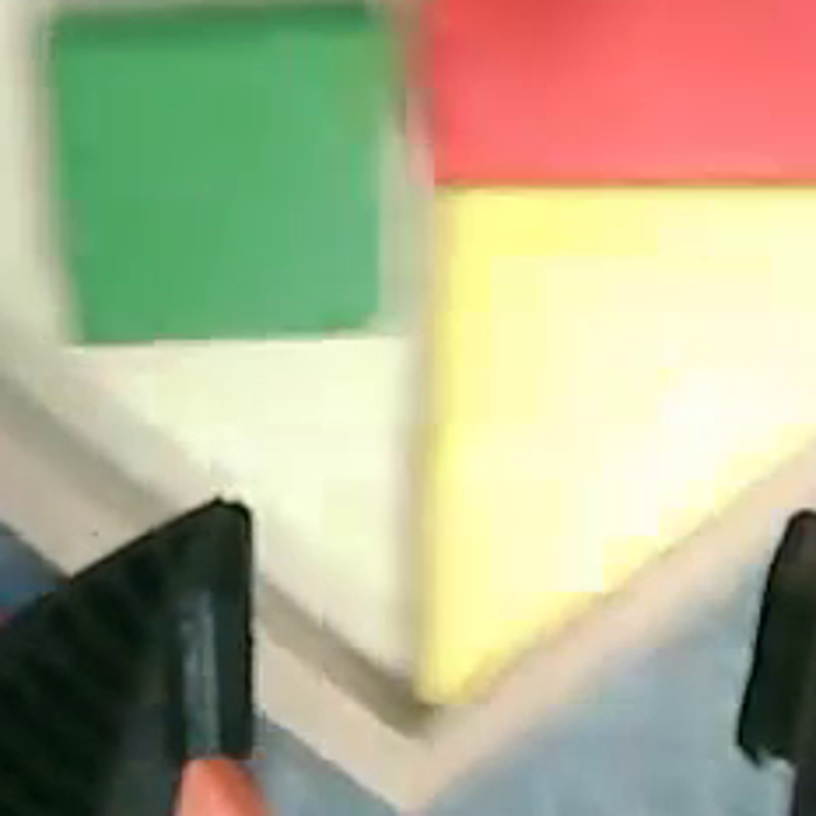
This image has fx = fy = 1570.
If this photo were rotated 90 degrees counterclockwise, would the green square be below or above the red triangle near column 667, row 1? Below.
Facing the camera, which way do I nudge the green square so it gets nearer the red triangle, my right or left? Left.
